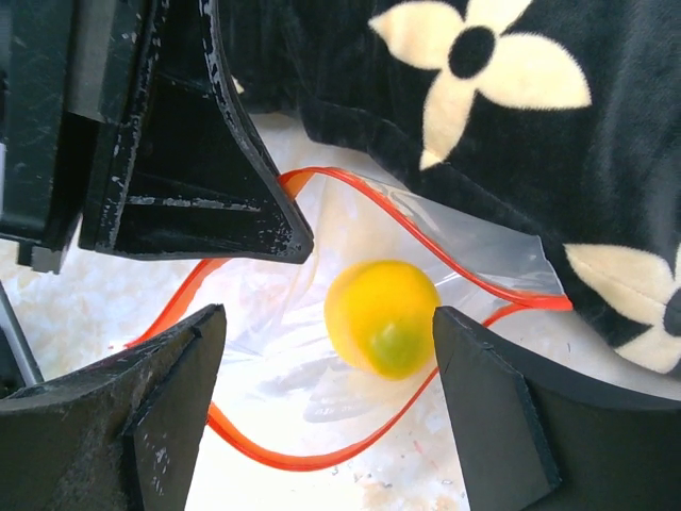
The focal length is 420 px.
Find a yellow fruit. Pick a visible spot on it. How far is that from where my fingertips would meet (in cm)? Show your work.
Where the fingertips would meet: pixel (329, 315), depth ≈ 14.9 cm
Yellow fruit: pixel (381, 302), depth ≈ 20.8 cm
Forward = object depth − fingertip depth = 20.8 − 14.9 = 5.9 cm
Right of the fingertips ≈ 2.4 cm
Down from the fingertips ≈ 0.2 cm
Straight-line distance = √(forward² + right² + down²) = √(5.9² + 2.4² + 0.2²) = 6.4 cm
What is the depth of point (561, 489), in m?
0.070
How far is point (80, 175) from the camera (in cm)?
11.7
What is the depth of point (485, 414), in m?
0.101
